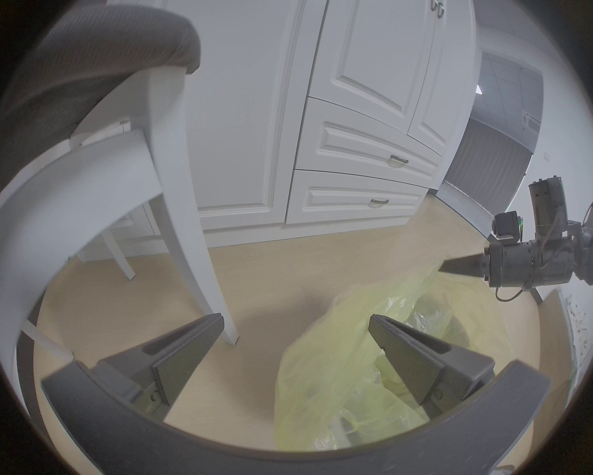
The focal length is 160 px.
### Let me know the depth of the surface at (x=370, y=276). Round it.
0.52 m

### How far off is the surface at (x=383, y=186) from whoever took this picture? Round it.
0.56 m

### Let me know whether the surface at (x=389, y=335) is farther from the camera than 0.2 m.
nope

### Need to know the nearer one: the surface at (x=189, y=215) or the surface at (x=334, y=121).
the surface at (x=189, y=215)

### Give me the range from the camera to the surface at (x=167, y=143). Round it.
0.06 m

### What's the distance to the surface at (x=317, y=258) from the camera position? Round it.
0.55 m

